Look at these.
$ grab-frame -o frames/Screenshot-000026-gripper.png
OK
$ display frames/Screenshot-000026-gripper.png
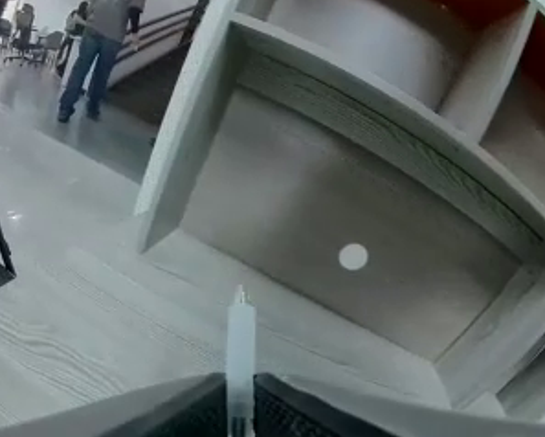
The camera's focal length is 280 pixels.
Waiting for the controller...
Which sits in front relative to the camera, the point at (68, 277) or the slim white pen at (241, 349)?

Should be the slim white pen at (241, 349).

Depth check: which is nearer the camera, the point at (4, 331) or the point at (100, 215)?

The point at (4, 331) is nearer the lens.

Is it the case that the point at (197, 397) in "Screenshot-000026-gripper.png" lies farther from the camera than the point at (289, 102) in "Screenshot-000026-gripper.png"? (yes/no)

no

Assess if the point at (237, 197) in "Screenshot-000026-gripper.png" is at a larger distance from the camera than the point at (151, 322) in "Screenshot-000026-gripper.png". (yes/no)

yes

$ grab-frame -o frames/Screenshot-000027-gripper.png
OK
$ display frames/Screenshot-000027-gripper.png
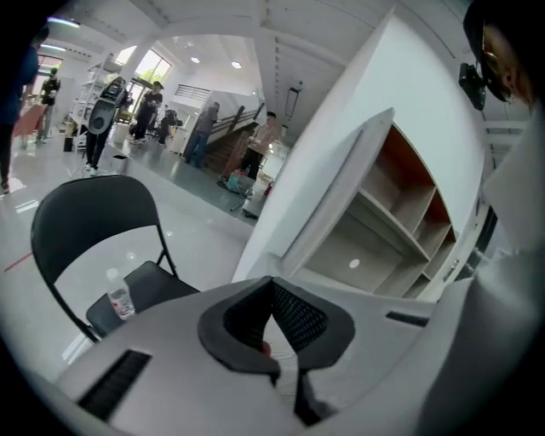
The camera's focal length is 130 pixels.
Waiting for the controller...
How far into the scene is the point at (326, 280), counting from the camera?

0.490 meters.

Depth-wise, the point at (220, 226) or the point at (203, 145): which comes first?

the point at (220, 226)

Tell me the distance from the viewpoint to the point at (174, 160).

2.475 meters from the camera.

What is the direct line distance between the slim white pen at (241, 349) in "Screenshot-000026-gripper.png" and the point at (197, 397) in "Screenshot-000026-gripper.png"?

About 0.026 meters, straight-line.

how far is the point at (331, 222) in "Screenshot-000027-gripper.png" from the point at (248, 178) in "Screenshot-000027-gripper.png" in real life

I get 2.380 meters.

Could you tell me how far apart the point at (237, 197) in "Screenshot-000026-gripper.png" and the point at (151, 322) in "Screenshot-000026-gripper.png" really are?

Best guess: 0.261 meters.

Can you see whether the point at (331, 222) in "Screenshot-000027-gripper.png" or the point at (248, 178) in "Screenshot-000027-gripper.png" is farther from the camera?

The more distant is the point at (248, 178) in "Screenshot-000027-gripper.png".

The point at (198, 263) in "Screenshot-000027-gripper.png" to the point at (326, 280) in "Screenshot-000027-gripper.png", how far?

roughly 1.112 meters

